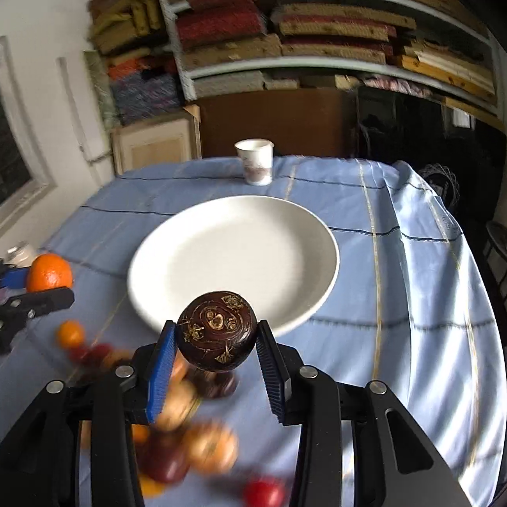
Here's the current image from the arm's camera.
- camera-relative depth of the paper cup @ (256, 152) versus the dark brown fruit @ (215, 337): closer or farther? Answer in JSON.
- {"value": "farther"}
- Which vertical direction in the frame gets the paper cup over to the white plate @ (269, 250)? Answer in JSON.
- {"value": "down"}
- Is the dark brown fruit @ (215, 337) more than 5.1 centimeters in width? Answer in JSON.
- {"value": false}
- In the picture, does the path from the paper cup to the dark brown fruit @ (215, 337) go down or up? Answer in JSON.
- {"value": "down"}
